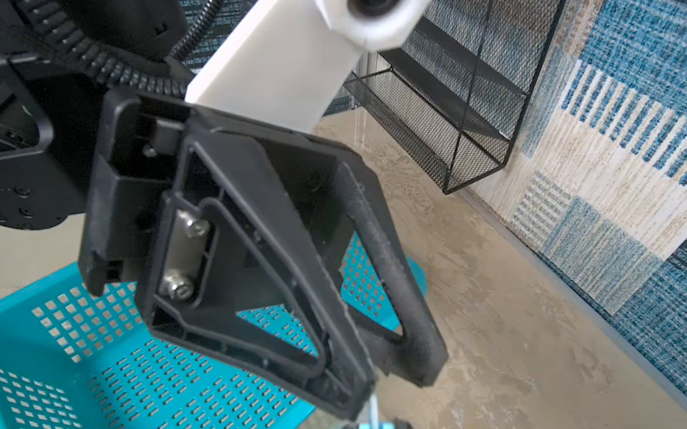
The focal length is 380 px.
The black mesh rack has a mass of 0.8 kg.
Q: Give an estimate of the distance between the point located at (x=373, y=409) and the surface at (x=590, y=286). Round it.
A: 22 inches
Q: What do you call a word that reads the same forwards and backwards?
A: A palindrome
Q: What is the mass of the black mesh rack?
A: 0.8 kg
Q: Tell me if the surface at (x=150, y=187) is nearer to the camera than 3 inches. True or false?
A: false
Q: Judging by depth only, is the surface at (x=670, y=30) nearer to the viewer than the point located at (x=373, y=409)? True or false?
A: false
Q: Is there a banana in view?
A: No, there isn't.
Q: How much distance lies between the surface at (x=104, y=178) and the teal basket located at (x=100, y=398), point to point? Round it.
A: 15 inches
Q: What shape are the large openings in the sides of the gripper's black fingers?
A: Roughly triangular
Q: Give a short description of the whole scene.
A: A black gripper with open, triangular frames reaches over a mottled beige surface. A turquoise plastic basket with many holes sits below it, and a black wire mesh rack stands toward the top. Blue and cream patterned woven material covers the right side.
